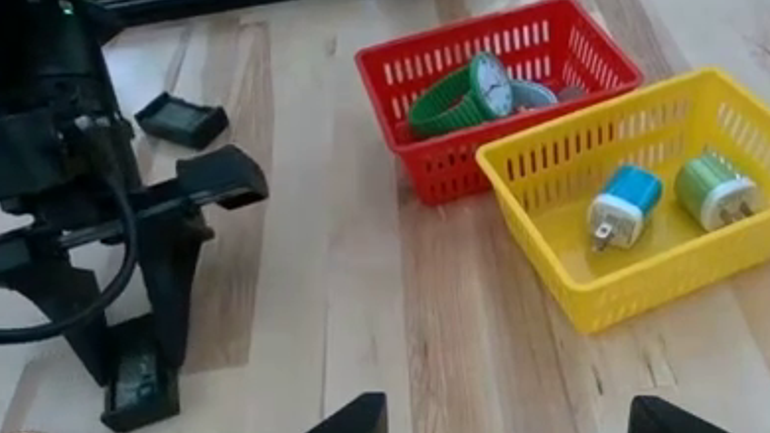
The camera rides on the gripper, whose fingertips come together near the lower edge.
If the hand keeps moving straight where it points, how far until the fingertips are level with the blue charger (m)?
0.244 meters
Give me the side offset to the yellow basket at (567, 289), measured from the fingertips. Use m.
Right 0.043 meters
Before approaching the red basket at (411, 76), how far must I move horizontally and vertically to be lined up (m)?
Left 0.036 meters, up 0.053 meters
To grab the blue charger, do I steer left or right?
Right
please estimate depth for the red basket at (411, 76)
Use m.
0.435 meters
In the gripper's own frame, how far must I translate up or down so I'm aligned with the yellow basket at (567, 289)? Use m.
Down 0.038 meters
